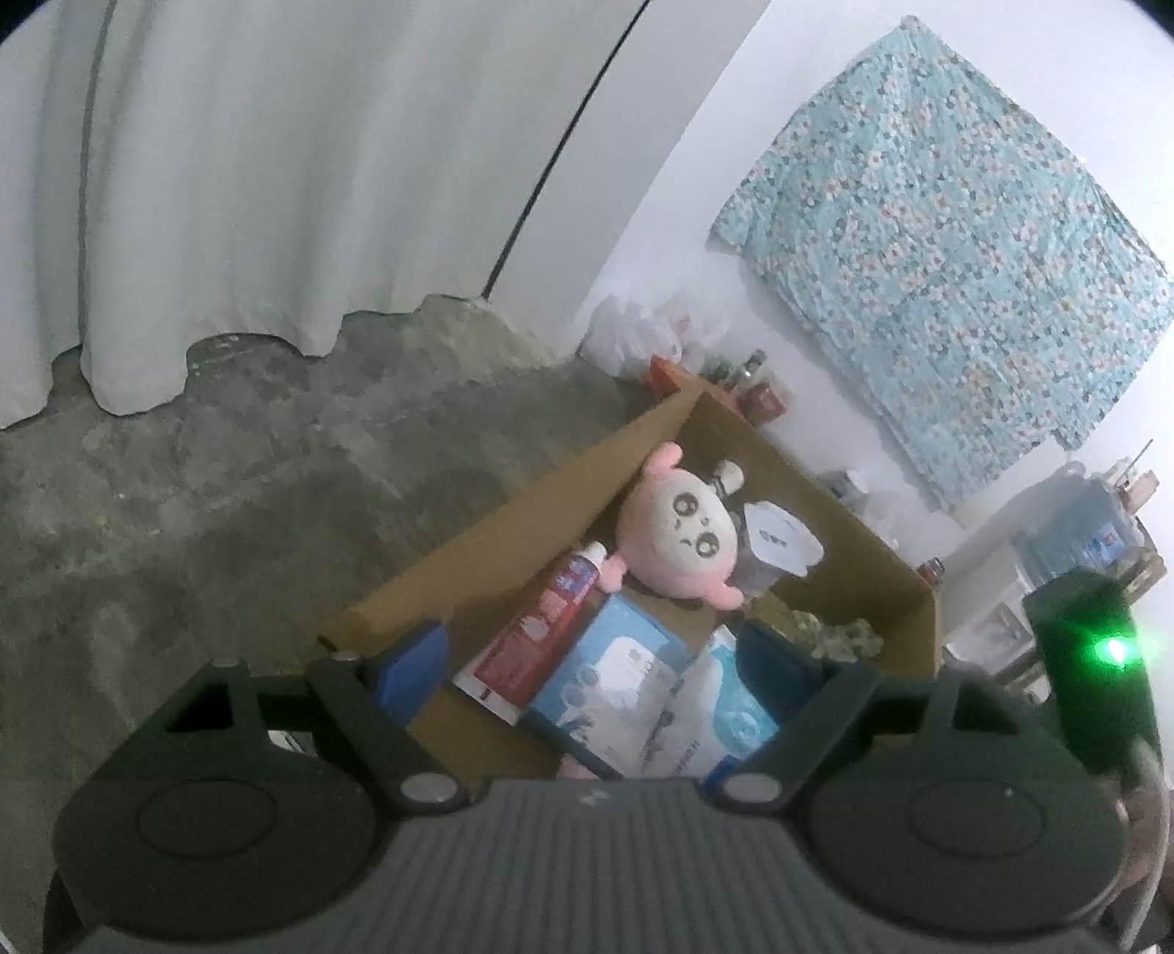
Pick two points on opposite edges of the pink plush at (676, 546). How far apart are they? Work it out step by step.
Actual size ~ 9.6 cm
Opposite edges: (669, 597), (688, 472)
Apparent size = sqrt((688 - 669)**2 + (597 - 472)**2) = 126 px
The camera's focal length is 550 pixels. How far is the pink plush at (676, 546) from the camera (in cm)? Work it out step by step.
Depth = focal length * actual size / apparent size = 550 * 9.6 / 126 = 41.9 cm
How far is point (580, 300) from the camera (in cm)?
134.2
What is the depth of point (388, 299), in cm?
111.3
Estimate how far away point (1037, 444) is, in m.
1.280
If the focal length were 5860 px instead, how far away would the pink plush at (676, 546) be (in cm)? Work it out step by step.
Depth = focal length * actual size / apparent size = 5860 * 9.6 / 126 = 446.5 cm
